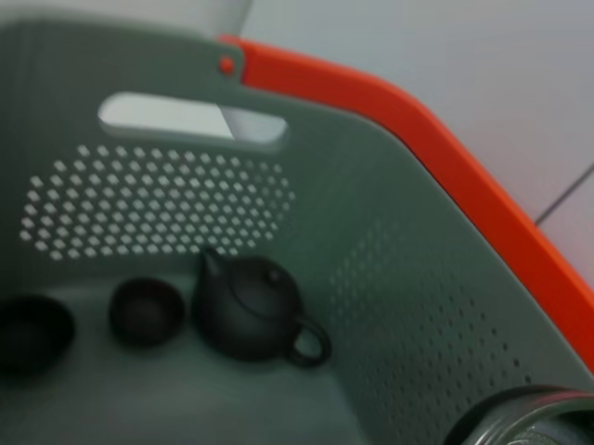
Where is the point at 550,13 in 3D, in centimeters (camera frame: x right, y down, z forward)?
(16.1, -13.8, 36.8)

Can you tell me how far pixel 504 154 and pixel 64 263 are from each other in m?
0.308

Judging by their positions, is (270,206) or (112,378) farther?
(270,206)

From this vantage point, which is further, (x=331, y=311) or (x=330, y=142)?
(x=331, y=311)

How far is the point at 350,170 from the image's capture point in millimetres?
398

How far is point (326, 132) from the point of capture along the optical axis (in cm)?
37.0

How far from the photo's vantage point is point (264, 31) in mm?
614

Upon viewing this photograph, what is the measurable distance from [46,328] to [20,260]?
0.044m

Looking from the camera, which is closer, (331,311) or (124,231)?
(124,231)

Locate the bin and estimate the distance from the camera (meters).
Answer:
[389,278], 0.394 meters

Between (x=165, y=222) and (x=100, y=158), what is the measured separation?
7.5 cm

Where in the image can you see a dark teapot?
[250, 311]

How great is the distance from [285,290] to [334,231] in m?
0.061

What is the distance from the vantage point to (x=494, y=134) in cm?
40.6

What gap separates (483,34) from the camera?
407 mm

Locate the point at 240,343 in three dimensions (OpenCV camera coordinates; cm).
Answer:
(-4.3, 8.2, 39.1)

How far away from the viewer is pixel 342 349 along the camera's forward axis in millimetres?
434

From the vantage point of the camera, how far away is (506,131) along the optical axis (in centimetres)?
39.8

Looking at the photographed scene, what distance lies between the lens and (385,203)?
0.393m
